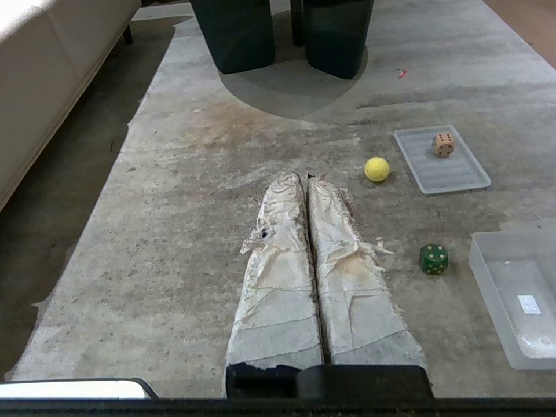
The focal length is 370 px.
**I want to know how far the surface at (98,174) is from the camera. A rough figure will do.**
118 centimeters

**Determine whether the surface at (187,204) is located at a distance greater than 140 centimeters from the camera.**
no

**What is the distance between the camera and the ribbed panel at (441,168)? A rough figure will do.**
102 centimeters

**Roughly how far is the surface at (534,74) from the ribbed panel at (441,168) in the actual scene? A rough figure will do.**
60 centimeters

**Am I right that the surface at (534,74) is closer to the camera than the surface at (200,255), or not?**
no

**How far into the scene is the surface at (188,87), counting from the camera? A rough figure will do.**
148 centimeters

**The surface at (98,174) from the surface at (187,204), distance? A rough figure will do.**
36 centimeters

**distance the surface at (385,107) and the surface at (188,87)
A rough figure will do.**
77 centimeters

